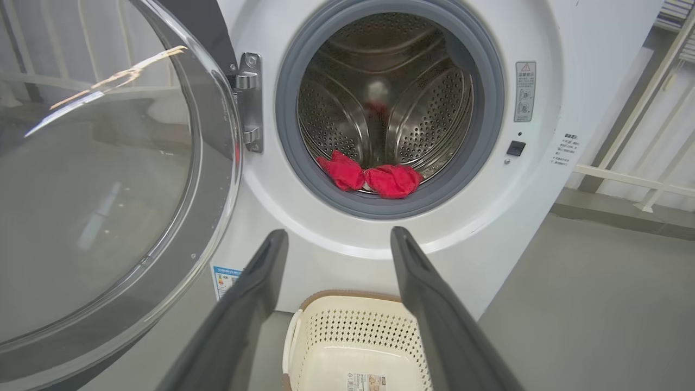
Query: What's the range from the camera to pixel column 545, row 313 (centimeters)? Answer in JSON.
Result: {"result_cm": 77.9}
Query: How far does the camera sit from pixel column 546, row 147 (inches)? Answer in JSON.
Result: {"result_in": 14.8}
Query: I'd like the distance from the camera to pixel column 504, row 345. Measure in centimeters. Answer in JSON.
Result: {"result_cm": 64.4}
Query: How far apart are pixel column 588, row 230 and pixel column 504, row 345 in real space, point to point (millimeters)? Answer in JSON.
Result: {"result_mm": 1022}
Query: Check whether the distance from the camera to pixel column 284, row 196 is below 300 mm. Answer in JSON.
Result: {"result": false}
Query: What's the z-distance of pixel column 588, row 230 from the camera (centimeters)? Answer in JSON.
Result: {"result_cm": 125.4}
